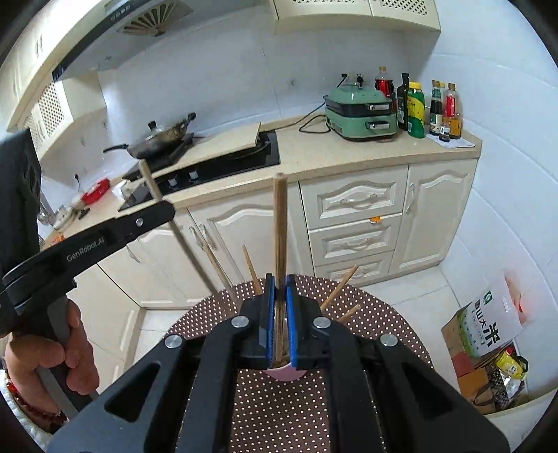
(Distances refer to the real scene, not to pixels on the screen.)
range the point at <281, 77> to the point at <258, 65> - 138 millimeters
the point at <281, 77> z-depth - 892 millimeters
camera-to-point at <307, 90> distance - 934 millimeters
closer to viewer the point at <145, 230> vs the point at <140, 257> - the point at <145, 230>
depth separation the point at <270, 180> to the point at <258, 65> - 192 millimeters
lens-to-point at <132, 246> distance - 822 millimeters
